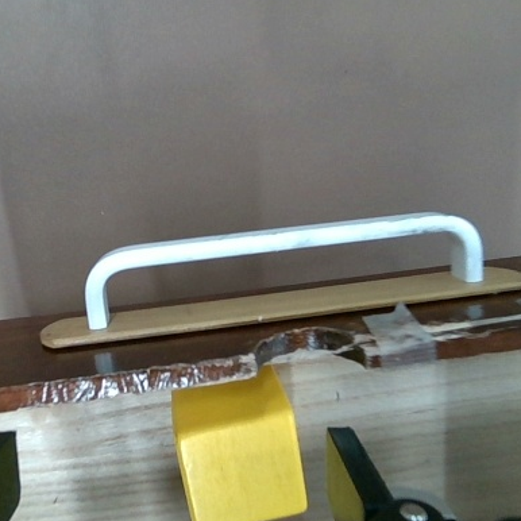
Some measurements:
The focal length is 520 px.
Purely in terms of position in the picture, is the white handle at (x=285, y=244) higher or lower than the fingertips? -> higher
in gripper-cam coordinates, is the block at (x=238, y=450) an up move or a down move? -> down
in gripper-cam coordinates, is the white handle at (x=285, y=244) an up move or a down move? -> up
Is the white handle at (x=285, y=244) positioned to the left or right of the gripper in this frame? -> right
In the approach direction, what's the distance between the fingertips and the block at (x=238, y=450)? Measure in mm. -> 32 mm
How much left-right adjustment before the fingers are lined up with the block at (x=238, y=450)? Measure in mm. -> 23 mm to the right
